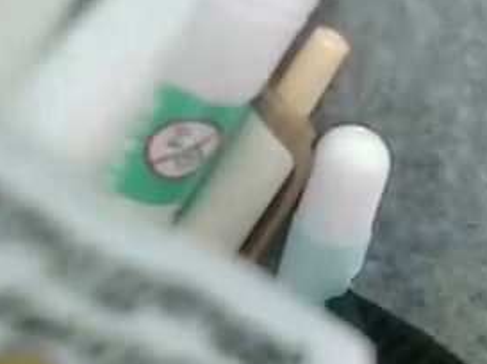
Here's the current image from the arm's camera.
Q: To centre the white-capped pale green pen at x=345, y=182 in a zoomed-in view, which direction should the view window pan, right or left?
A: right
Q: If the white-capped pale green pen at x=345, y=182 tows the green label at x=179, y=143 behind it, which way is the pair heading in the image, left or right?
A: right
